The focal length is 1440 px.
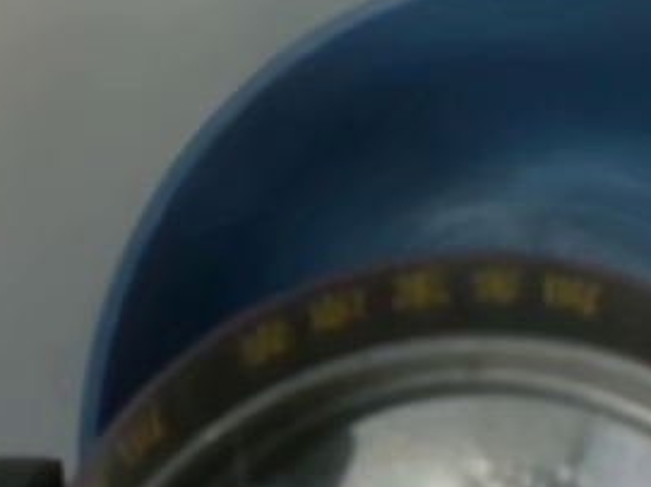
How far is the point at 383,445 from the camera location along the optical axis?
95mm

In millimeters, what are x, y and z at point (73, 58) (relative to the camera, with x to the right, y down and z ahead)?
(-38, -28, 225)

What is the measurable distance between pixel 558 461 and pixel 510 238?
4.67 inches

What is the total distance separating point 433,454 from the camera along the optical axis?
95 millimetres

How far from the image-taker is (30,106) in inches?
8.82

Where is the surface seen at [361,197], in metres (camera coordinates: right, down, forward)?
(0.005, -0.006, 0.206)

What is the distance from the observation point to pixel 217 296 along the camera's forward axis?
0.635 feet

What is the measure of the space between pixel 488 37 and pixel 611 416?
0.09m

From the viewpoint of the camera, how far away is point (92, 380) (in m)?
0.17

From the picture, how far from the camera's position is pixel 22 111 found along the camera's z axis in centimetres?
22.4

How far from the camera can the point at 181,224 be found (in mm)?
175

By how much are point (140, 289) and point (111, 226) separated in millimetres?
51

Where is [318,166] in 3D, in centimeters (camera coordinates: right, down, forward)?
(-0.1, -1.0, 19.4)

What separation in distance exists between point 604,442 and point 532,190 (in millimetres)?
119

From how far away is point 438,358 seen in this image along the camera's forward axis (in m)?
0.10

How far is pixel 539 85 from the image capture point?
0.20 metres
